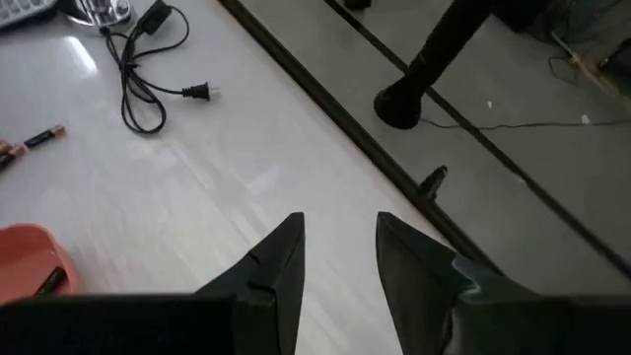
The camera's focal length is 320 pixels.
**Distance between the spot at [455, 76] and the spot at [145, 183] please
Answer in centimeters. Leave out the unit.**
185.2

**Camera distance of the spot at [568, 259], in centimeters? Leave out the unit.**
145.6

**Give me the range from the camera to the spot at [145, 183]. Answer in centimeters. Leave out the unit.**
39.5

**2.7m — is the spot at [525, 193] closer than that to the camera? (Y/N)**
Y.

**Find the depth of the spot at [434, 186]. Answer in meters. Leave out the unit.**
0.453

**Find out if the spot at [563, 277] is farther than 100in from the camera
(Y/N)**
N.

